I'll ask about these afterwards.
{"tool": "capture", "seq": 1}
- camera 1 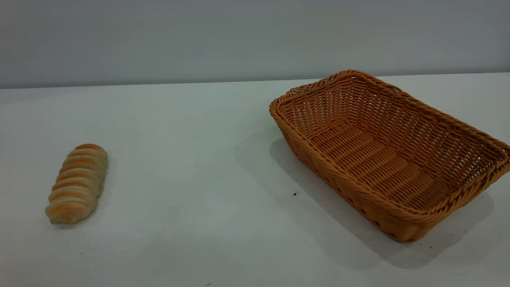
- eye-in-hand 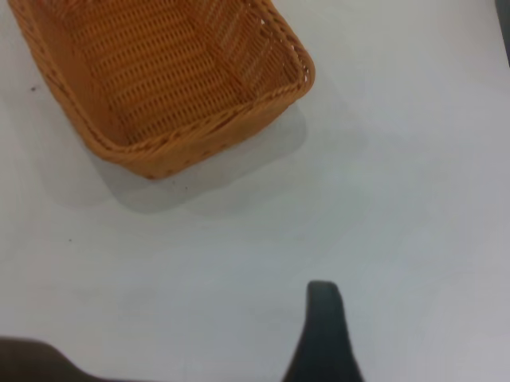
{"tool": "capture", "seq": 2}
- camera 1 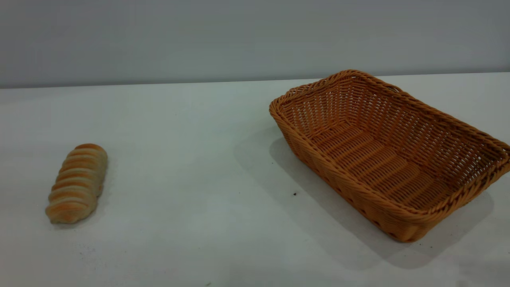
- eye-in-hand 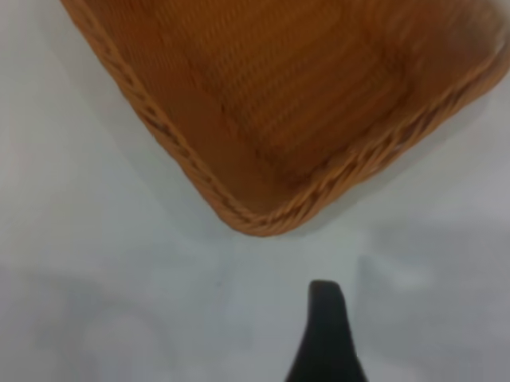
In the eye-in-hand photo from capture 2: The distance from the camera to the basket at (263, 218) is 267 mm.
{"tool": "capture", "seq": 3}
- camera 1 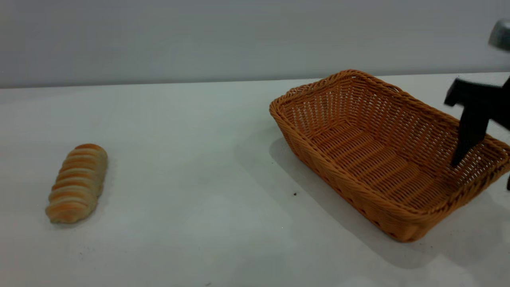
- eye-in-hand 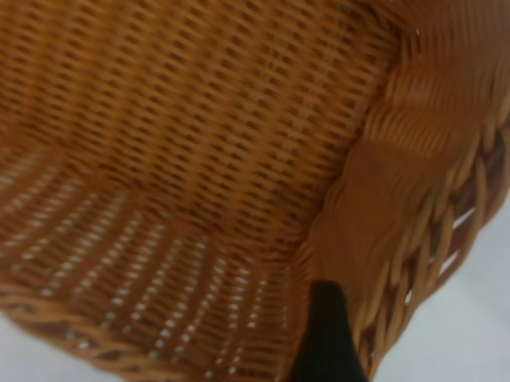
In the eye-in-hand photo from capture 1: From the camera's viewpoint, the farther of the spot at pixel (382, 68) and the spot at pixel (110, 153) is the spot at pixel (382, 68).
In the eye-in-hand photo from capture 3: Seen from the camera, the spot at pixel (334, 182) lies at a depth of 227 mm.
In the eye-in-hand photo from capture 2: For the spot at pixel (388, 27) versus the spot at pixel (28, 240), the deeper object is the spot at pixel (28, 240).
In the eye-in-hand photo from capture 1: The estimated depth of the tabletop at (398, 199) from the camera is 465 mm.
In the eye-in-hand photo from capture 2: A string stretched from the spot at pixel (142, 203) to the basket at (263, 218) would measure 152 mm.
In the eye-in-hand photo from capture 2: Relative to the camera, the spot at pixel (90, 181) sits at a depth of 398 mm.
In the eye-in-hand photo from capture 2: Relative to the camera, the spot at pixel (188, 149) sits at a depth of 293 mm.
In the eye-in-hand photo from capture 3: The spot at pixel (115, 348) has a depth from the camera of 176 mm.
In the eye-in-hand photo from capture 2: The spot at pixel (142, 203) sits 387 mm from the camera.
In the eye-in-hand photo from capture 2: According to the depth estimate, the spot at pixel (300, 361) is 90 mm from the camera.
